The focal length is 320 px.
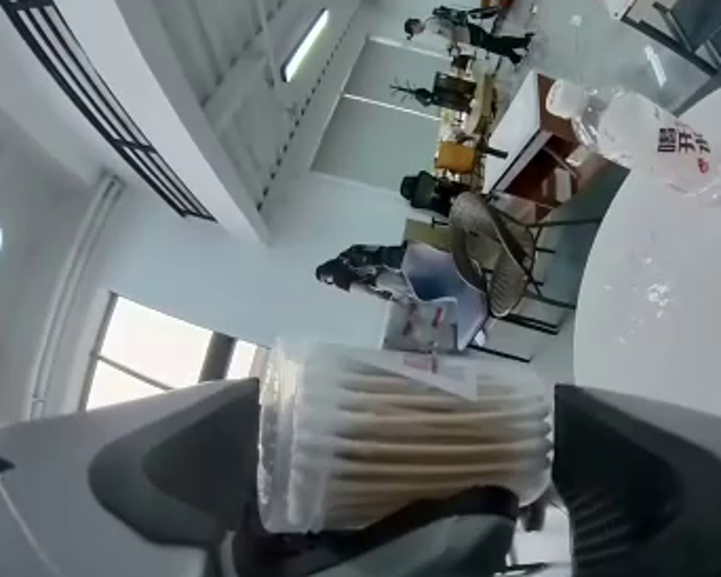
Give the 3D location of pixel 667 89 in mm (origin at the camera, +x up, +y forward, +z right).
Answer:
(991, 995, 1603)

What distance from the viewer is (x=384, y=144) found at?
14.553 feet

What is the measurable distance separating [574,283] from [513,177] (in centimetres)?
64.3

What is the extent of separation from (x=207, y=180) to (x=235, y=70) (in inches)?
40.04

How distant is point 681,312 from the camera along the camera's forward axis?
0.810 feet

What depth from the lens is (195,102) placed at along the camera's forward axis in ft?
5.84

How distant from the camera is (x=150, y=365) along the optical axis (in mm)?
4112

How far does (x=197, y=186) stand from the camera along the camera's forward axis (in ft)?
8.99

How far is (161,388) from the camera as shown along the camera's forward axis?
4.08 m

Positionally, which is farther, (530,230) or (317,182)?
(317,182)

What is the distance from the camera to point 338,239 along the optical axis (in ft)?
13.59

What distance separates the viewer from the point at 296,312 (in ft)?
13.17

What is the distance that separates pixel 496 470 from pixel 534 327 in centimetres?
170.5

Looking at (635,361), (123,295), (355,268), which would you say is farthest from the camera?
(123,295)

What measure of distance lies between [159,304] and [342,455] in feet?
15.80

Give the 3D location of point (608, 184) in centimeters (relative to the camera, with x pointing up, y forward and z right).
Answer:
(47.2, 120.6, 119.9)

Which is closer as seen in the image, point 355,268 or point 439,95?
point 355,268

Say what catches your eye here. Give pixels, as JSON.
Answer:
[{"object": "clear plastic bottle", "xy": [658, 142]}, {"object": "clear lid", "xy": [281, 428]}]
